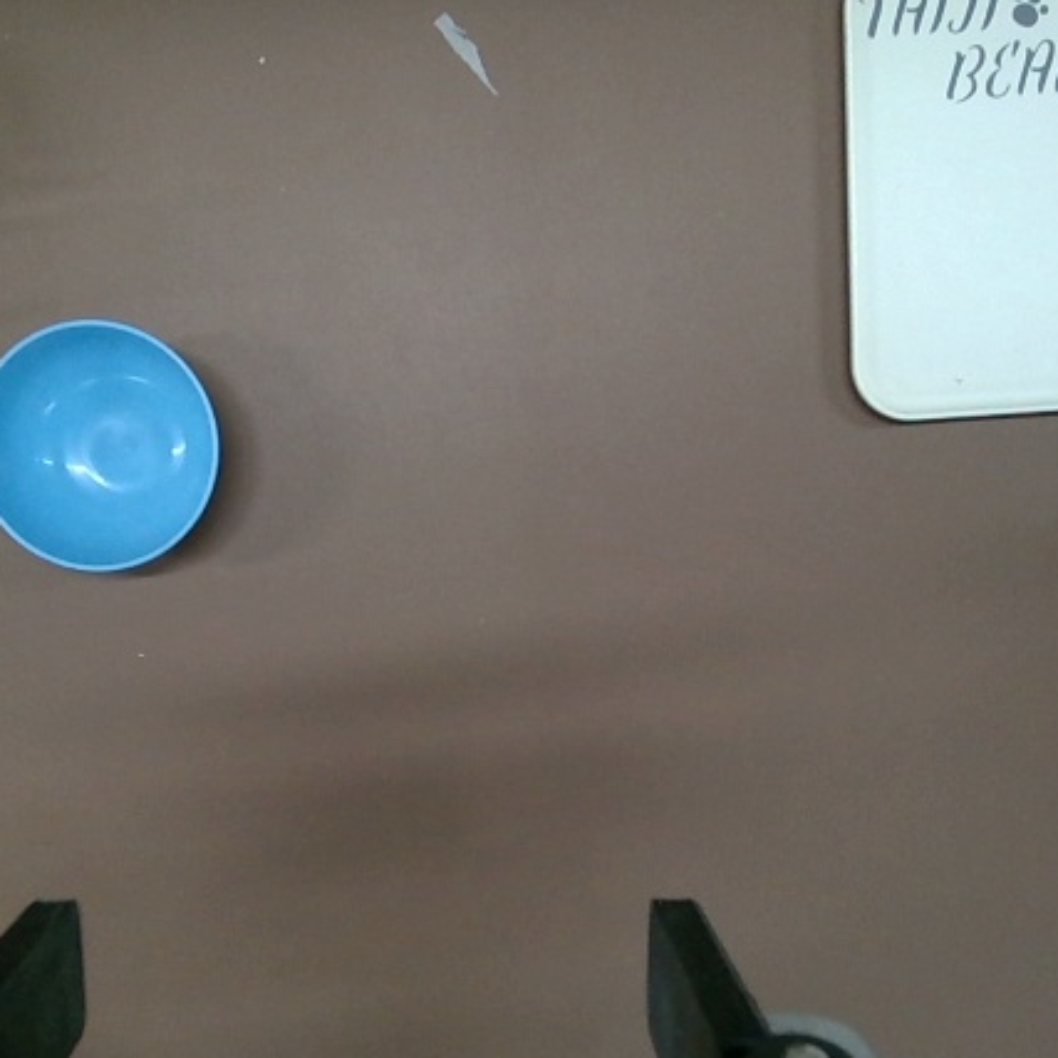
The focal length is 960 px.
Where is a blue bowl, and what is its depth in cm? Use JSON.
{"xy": [92, 424], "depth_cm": 54.8}
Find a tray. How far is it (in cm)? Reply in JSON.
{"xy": [1029, 90], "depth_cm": 53.9}
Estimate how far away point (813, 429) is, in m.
0.558
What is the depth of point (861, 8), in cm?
53.6
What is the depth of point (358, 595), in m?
0.569
